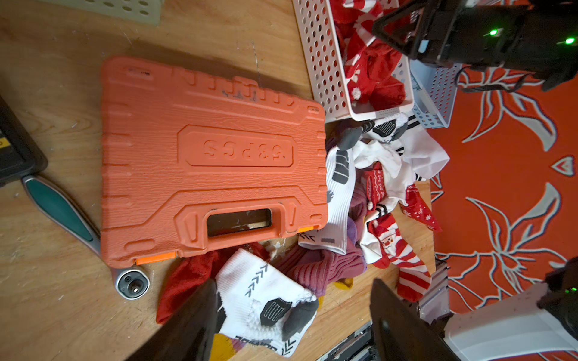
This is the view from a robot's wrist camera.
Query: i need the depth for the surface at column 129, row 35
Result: 9.1 inches.
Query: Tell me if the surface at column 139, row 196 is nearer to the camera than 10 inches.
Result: Yes.
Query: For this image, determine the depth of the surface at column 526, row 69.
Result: 8.5 inches.
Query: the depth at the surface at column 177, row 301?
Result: 9.0 inches.
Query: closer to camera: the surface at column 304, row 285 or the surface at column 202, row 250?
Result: The surface at column 202, row 250.
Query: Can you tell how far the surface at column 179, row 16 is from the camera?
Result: 10.3 inches.
